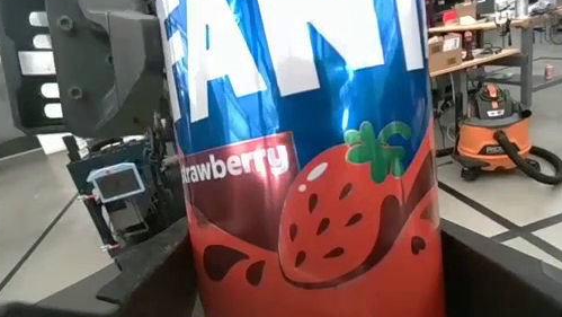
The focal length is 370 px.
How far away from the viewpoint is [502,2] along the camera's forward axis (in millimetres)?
3020

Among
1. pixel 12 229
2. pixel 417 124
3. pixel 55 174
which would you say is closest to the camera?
pixel 417 124

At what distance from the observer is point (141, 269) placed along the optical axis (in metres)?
0.070

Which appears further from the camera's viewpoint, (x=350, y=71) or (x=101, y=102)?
(x=101, y=102)

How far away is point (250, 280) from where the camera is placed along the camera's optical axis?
0.077 m

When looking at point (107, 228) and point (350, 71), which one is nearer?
point (350, 71)

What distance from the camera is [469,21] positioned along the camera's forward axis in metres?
3.522

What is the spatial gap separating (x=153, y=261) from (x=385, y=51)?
64 millimetres

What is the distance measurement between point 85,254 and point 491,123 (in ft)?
10.716

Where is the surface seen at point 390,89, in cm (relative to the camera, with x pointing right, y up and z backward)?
(2.3, 1.4, -7.6)

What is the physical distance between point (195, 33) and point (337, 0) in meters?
0.030

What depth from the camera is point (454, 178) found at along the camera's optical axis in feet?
9.176

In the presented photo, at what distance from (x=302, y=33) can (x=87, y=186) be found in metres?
2.758

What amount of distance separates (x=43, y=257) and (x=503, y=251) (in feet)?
12.070

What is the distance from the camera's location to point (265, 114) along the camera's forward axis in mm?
74

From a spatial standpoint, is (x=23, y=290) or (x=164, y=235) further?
(x=23, y=290)

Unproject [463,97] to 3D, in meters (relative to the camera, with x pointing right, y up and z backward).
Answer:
(1.491, 0.496, -2.987)

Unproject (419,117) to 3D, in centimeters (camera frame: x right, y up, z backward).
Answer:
(3.1, 0.9, -8.1)

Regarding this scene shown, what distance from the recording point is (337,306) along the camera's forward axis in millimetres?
75

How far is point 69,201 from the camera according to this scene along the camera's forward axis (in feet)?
13.454

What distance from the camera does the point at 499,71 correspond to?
3253mm

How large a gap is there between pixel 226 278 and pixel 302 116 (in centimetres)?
3.9

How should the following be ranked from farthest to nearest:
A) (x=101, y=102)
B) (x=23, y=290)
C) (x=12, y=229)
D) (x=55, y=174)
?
(x=55, y=174), (x=12, y=229), (x=23, y=290), (x=101, y=102)
